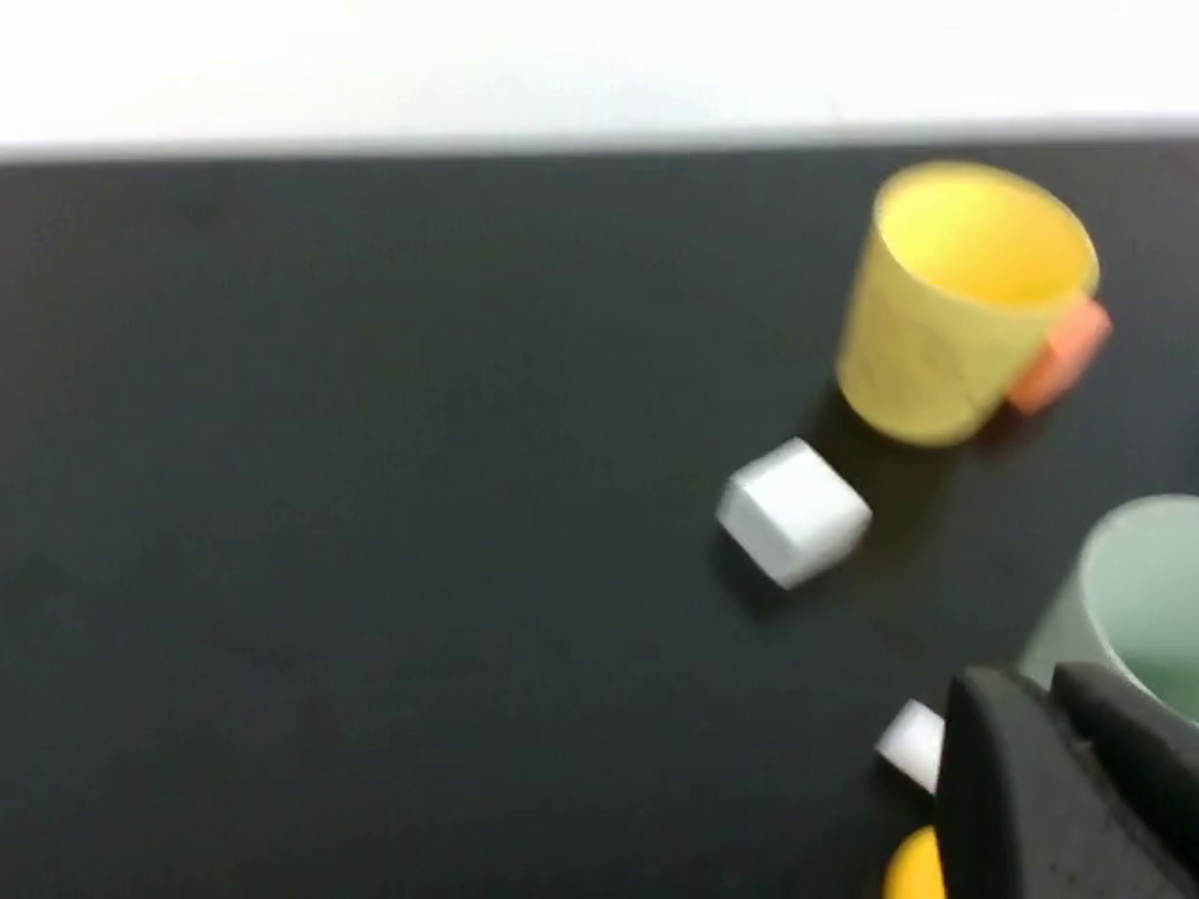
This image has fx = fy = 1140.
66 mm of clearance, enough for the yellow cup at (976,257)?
no
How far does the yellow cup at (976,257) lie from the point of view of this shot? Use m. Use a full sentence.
From where the picture was taken, the yellow cup at (976,257) is about 0.438 m away.
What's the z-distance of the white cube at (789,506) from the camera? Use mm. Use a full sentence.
The camera is separated from the white cube at (789,506) by 397 mm.
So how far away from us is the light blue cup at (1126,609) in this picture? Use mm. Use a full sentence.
The light blue cup at (1126,609) is at a depth of 346 mm.
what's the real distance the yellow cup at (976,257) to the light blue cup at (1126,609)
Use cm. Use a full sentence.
The yellow cup at (976,257) and the light blue cup at (1126,609) are 15.4 cm apart.
